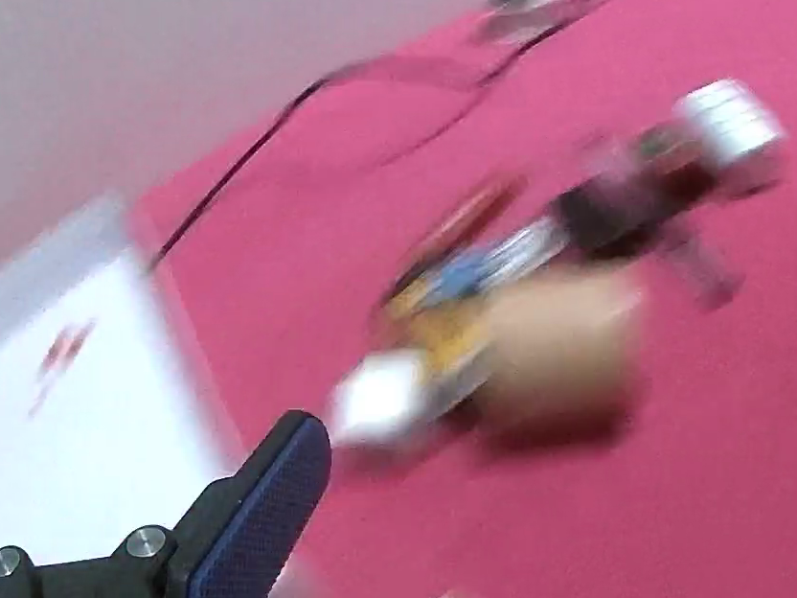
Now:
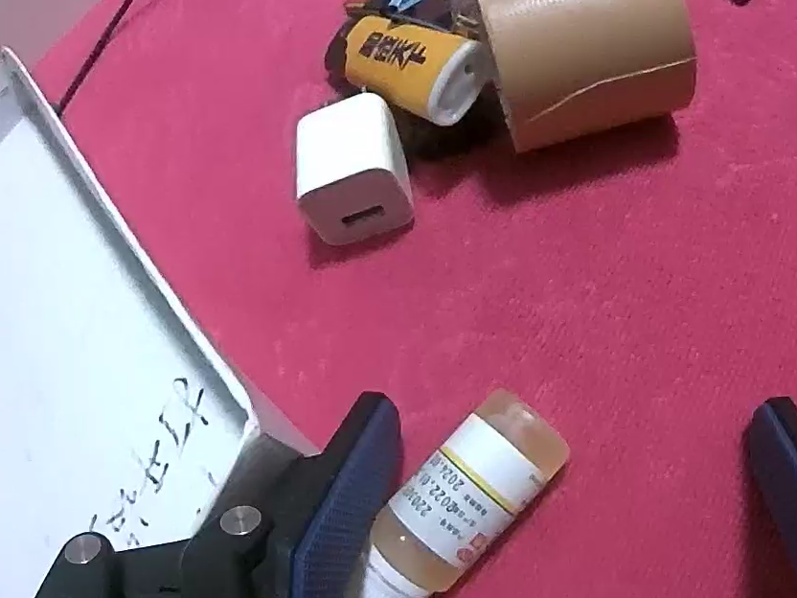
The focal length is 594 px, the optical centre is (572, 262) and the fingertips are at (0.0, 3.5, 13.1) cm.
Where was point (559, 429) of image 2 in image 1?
out of view
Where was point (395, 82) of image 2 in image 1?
[432, 345]
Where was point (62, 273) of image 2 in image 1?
[138, 415]
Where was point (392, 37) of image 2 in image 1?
[435, 308]
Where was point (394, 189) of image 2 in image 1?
[409, 440]
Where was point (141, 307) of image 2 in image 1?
[197, 464]
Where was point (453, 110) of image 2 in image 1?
[466, 388]
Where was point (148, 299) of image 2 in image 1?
[203, 463]
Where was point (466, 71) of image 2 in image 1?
[480, 362]
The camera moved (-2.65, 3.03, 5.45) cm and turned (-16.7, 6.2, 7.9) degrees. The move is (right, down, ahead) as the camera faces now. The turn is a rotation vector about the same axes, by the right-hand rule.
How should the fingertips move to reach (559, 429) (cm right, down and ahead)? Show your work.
Match in image 1: out of view, so can't triangulate
Depth ≈ 12.3 cm
Right of the camera = (x - centre x) × depth / focal length = (559 - 572) × 12.3 / 594 = -0.3 cm
Down from the camera = (y - centre y) × depth / focal length = (429 - 262) × 12.3 / 594 = 3.5 cm
Offset = (right, down, depth) - fingertips = (-0.3, 3.5, 12.3) - (0.0, 3.5, 13.1) = (-0.3, 0.0, -0.8) cm
Is that point where the fingertips would close? yes
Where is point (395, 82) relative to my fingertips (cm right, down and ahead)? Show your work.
Match in image 1: (432, 345)
Lens distortion: too large to triangulate
Depth ≈ 15.1 cm
Right of the camera ≈ -4.8 cm
Down from the camera ≈ -4.9 cm
Offset = (right, down, depth) - fingertips = (-4.8, -4.9, 15.1) - (0.0, 3.5, 13.1) = (-4.8, -8.4, 2.0) cm
Is that point where the fingertips would close? no
